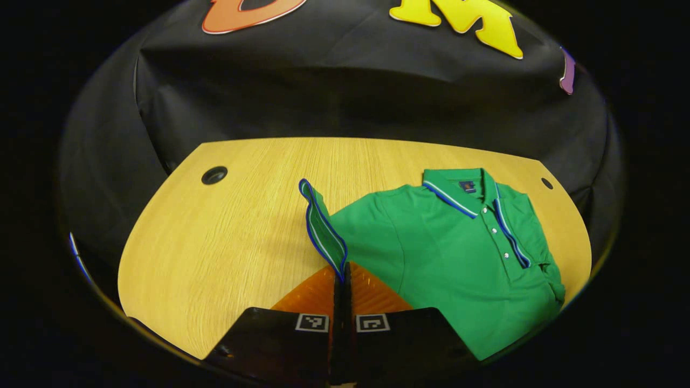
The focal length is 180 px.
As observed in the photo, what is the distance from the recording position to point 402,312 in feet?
0.179

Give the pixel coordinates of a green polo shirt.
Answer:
(442, 253)

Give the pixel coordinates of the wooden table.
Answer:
[216,242]
